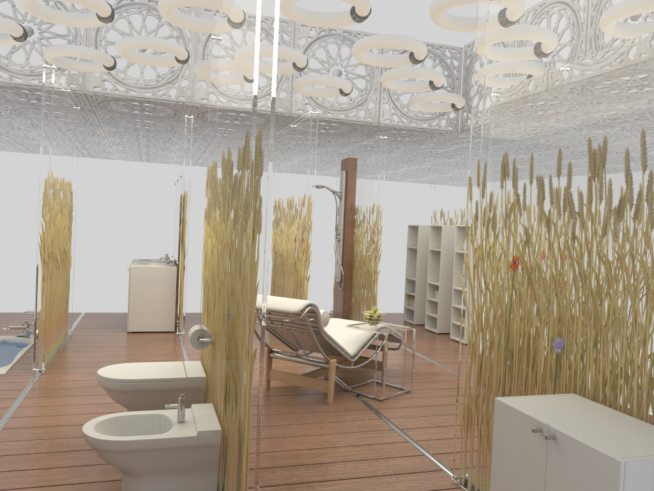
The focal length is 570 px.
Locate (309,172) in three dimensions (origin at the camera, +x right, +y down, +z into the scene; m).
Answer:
(-0.19, -0.78, 6.09)

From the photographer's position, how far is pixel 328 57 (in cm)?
748

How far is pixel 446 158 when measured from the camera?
8.28 m

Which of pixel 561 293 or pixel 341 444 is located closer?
pixel 561 293

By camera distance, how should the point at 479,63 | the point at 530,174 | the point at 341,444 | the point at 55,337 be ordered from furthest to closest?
the point at 55,337
the point at 341,444
the point at 479,63
the point at 530,174

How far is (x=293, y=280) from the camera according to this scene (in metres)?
6.53

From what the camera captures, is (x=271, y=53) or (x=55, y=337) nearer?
(x=271, y=53)

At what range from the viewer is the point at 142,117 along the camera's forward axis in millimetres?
7967

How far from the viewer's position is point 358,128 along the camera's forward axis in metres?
7.99

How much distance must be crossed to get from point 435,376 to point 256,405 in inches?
134

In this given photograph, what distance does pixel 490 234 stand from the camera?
2800mm

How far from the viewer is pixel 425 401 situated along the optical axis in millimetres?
4501

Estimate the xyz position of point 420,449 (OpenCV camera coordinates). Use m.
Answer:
(0.58, 1.26, 3.51)

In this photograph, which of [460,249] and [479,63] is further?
[460,249]

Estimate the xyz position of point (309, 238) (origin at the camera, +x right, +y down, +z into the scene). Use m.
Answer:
(-0.19, -0.07, 6.20)

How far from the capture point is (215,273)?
3117 mm

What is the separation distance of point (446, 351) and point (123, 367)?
4.06 meters

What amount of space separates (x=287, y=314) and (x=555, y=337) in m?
2.38

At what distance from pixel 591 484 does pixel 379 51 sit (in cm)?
690

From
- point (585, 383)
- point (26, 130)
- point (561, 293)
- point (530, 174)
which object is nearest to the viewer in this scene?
point (585, 383)

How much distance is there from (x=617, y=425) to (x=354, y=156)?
683 cm

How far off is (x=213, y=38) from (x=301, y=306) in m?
1.89

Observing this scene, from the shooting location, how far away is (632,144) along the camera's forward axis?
1.99 m
